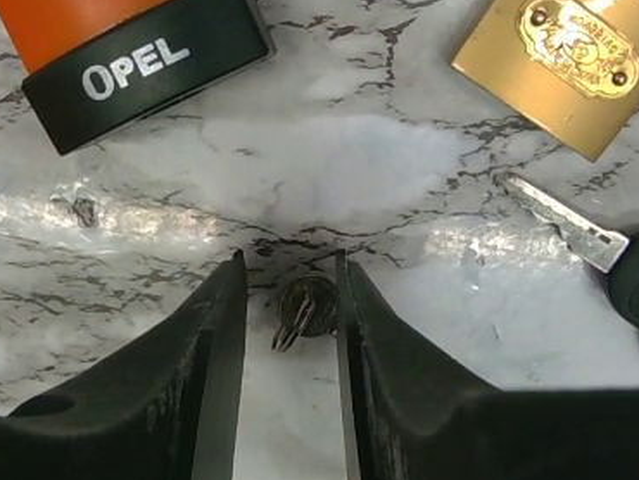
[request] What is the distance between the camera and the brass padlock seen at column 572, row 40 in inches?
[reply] around 5.0 inches
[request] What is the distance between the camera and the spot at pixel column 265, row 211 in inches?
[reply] around 6.0 inches
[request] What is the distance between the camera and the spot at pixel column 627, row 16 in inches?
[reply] around 4.9 inches
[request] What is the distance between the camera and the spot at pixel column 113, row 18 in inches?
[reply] around 4.6 inches
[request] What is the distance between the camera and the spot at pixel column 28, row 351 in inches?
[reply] around 6.6 inches
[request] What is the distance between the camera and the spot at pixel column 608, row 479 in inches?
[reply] around 1.3 inches
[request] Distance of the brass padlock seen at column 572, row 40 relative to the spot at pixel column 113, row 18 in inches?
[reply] around 3.4 inches
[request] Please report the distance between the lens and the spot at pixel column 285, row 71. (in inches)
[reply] around 5.6 inches
